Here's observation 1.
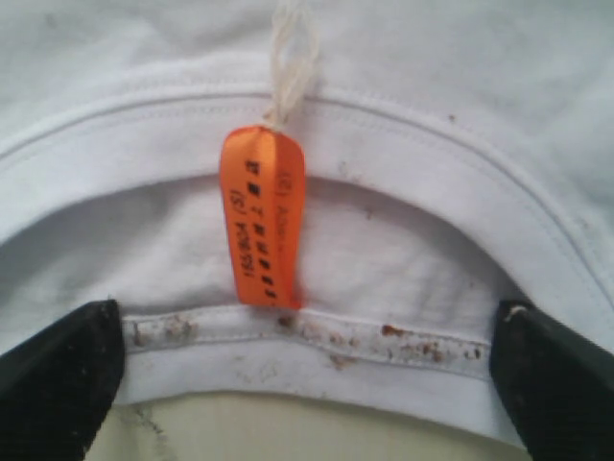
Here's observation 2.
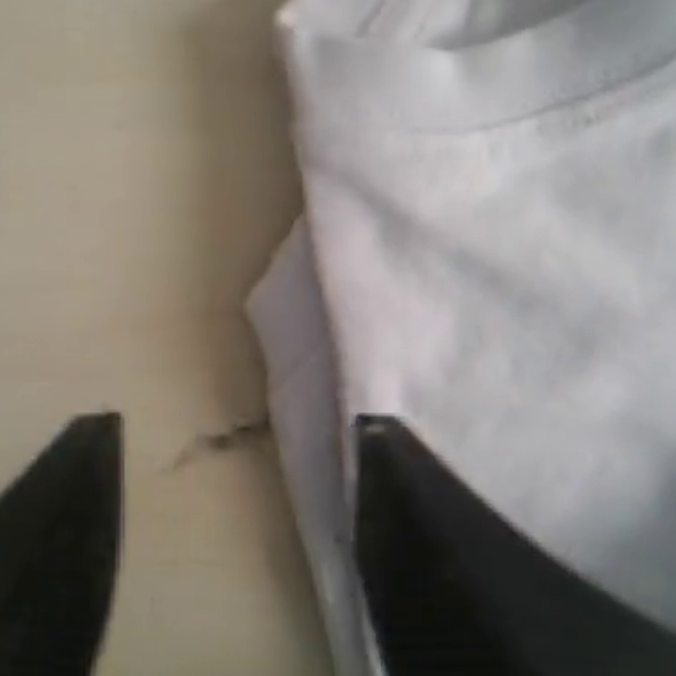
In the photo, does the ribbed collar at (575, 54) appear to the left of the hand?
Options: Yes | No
No
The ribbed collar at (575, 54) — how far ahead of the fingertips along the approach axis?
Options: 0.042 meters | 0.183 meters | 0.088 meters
0.088 meters
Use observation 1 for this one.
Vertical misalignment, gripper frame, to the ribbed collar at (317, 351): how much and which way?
0.006 meters down
